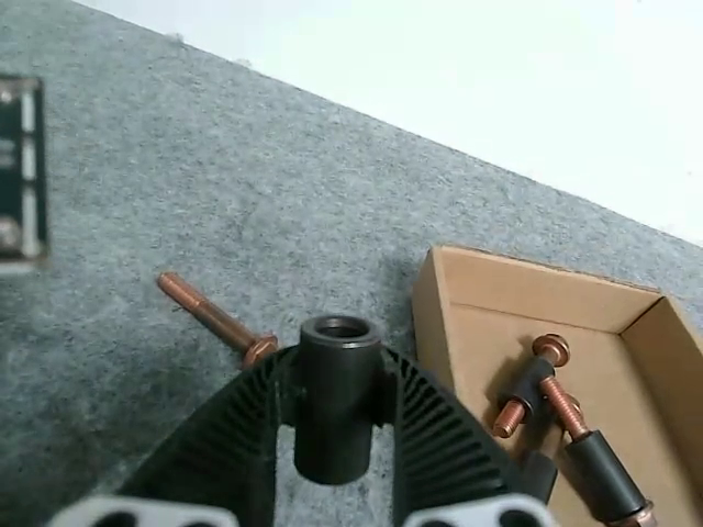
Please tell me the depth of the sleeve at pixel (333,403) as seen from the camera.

Somewhere near 12 centimetres.

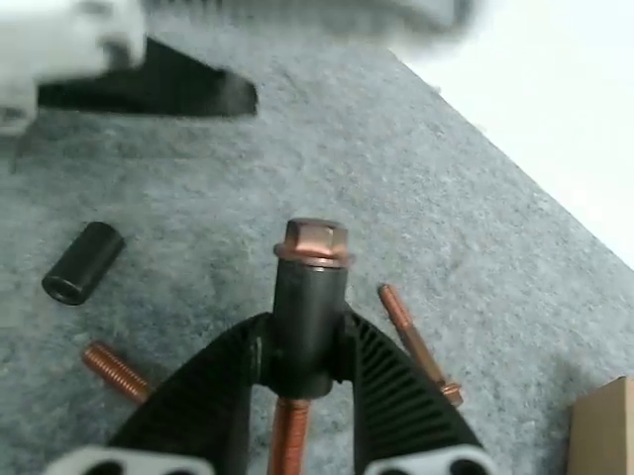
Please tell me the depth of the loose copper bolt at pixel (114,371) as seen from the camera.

Somewhere near 17 centimetres.

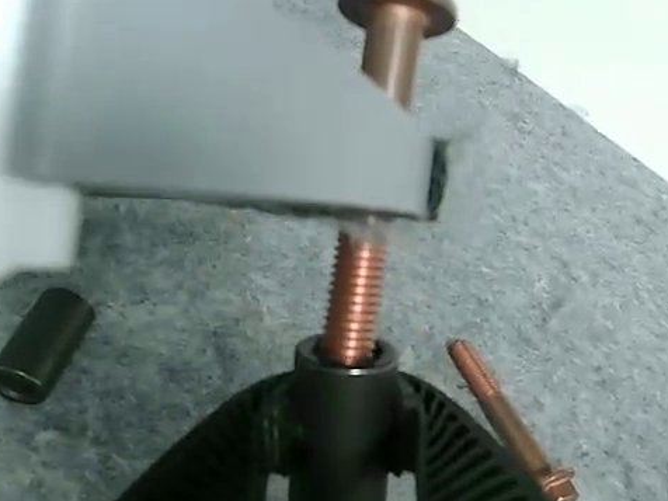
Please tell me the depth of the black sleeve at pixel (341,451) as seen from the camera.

Somewhere near 11 centimetres.

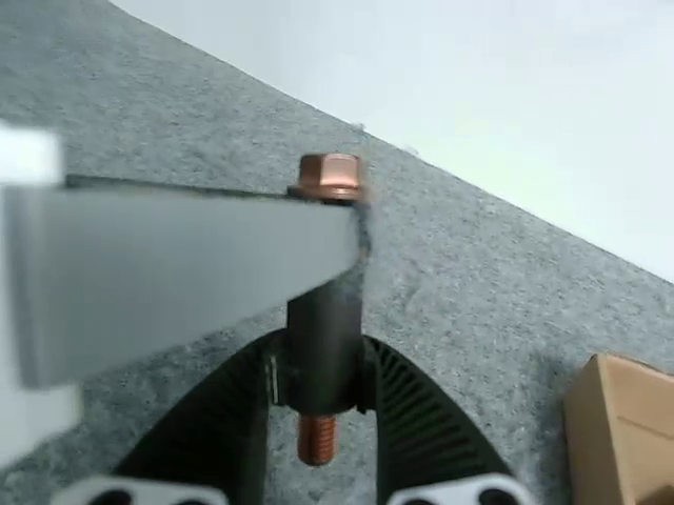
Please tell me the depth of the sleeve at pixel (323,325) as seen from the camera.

Somewhere near 11 centimetres.

